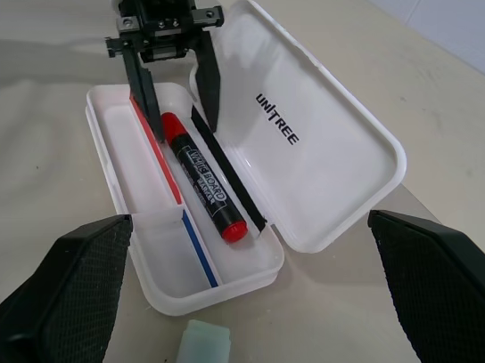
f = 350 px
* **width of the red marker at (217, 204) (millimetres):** 17
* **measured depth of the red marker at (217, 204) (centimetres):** 23.9
